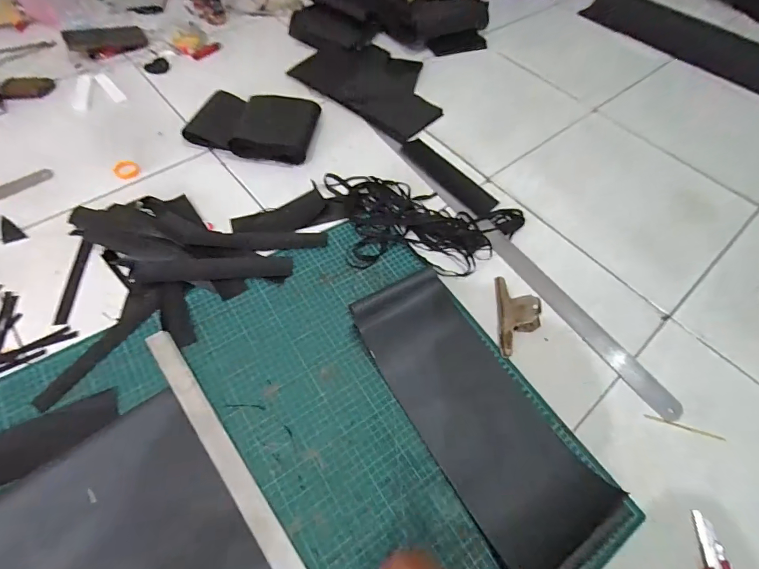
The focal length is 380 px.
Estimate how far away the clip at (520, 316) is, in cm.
59.0
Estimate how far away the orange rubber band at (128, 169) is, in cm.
71.4
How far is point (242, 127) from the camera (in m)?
0.739
